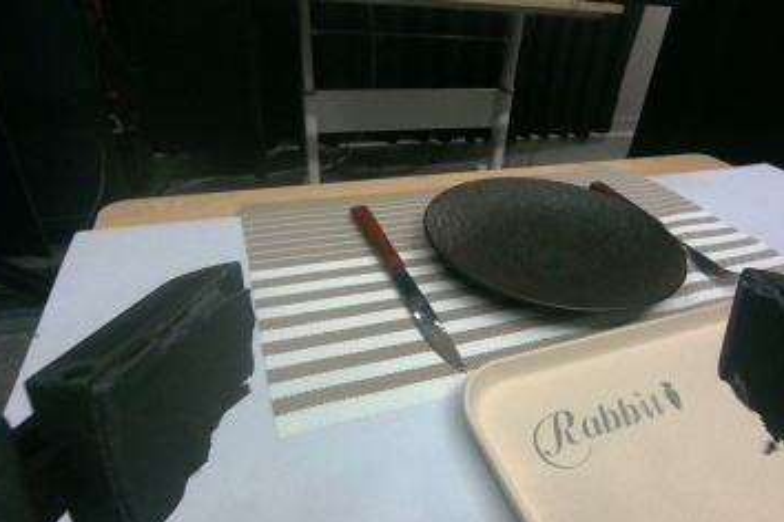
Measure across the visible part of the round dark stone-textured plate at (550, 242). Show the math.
True size ~ 20.1 cm
Edge pixels: (426, 219), (684, 270)
Apparent size = sqrt((684 - 426)**2 + (270 - 219)**2) = 263 px
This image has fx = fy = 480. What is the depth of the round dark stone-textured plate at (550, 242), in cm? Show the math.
Distance from the camera = focal length * true size / apparent size = 480 * 20.1 / 263 = 36.7 cm
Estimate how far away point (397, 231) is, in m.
0.415
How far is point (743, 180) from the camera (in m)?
0.598
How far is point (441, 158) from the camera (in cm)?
230.0
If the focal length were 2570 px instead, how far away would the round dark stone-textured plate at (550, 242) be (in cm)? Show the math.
Distance from the camera = focal length * true size / apparent size = 2570 * 20.1 / 263 = 196.4 cm
